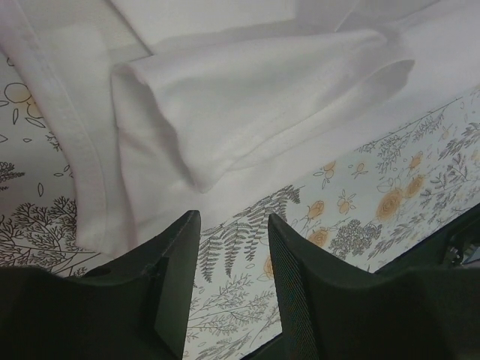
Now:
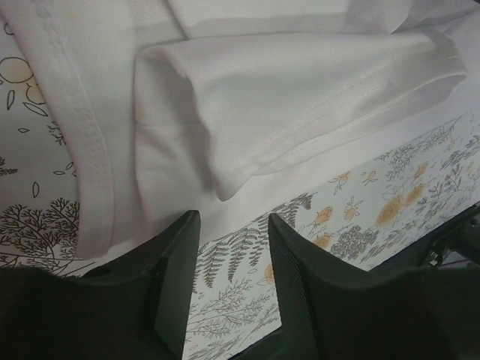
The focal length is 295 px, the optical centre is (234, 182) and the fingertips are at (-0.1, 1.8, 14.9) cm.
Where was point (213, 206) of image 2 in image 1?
[195, 199]
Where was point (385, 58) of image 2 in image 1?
[337, 53]
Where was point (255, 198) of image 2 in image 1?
[237, 191]
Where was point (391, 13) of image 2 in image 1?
[335, 15]
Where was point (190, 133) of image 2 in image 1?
[164, 134]
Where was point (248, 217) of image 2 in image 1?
[232, 209]
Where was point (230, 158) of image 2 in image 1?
[202, 154]
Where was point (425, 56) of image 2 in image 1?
[376, 49]
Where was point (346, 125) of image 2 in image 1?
[310, 117]
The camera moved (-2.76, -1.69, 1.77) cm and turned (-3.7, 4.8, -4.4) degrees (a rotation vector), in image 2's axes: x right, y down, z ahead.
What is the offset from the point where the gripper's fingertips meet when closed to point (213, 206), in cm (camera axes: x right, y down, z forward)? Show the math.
Same point in image 1: (195, 199)
Lens distortion: small
Without the rotation = (195, 199) rotated by (3.7, -4.8, 4.4) degrees = (169, 176)
Parallax in x = 169 - 213 = -44 px
Pixels from centre = 169 - 234 = -65 px
Depth = (focal length * move right - pixels from centre * move ahead) / parallax = (295 * (-2.76) - (-65) * 1.77) / (-44) = (-814.2 - (-115.05)) / (-44) = -699.15 / (-44) = 15.9 cm
Right of the camera = (x - centre x) * depth / focal length = (213 - 234) * 15.9 / 295 = -1.1 cm
Down from the camera = (y - centre y) * depth / focal length = (206 - 182) * 15.9 / 295 = 1.3 cm
From the fingertips = (right, down, depth) - fingertips = (-1.1, 1.3, 15.9) - (-0.1, 1.8, 14.9) = (-1.0, -0.5, 1.0) cm
Would the fingertips close on that exact spot? maybe
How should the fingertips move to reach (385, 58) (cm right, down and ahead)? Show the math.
Same point in image 1: (337, 53)
Lens distortion: small
Without the rotation = (337, 53) rotated by (3.7, -4.8, 4.4) degrees = (323, 41)
Parallax in x = 323 - 385 = -62 px
Pixels from centre = 323 - 234 = 89 px
Depth = (focal length * move right - pixels from centre * move ahead) / parallax = (295 * (-2.76) - 89 * 1.77) / (-62) = (-814.2 - 157.53) / (-62) = -971.73 / (-62) = 15.7 cm
Right of the camera: about 8.2 cm
Down from the camera: about -6.7 cm
From the fingertips = (right, down, depth) - fingertips = (8.2, -6.7, 15.7) - (-0.1, 1.8, 14.9) = (8.3, -8.5, 0.8) cm
Would the fingertips close on that exact spot? no
